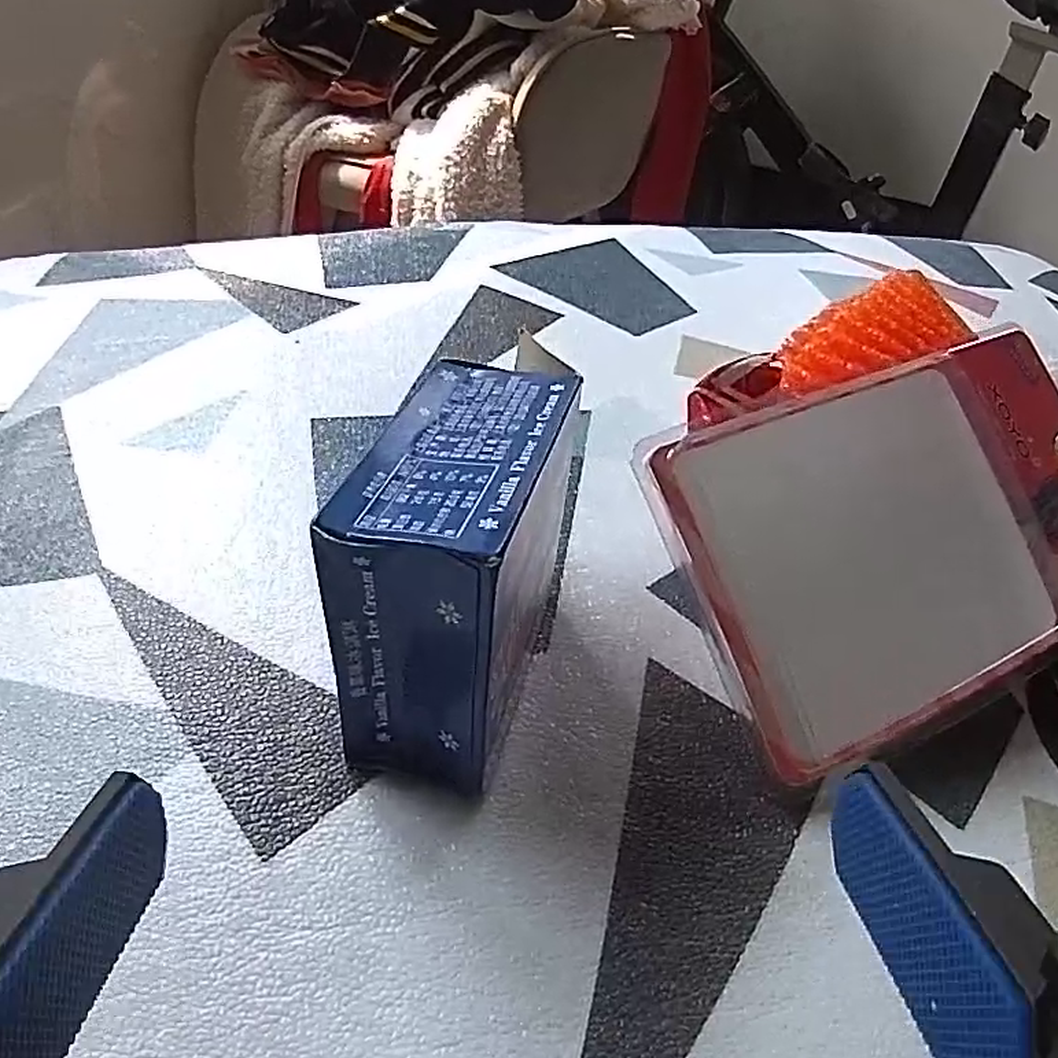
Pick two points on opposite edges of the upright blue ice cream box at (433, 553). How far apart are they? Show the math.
True size: about 10.9 cm
Edges: (391, 772), (470, 362)
Apparent size = sqrt((470 - 391)^2 + (772 - 362)^2) = 418 px
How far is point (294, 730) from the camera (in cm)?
22.3
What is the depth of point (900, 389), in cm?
23.5
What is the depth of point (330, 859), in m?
0.192
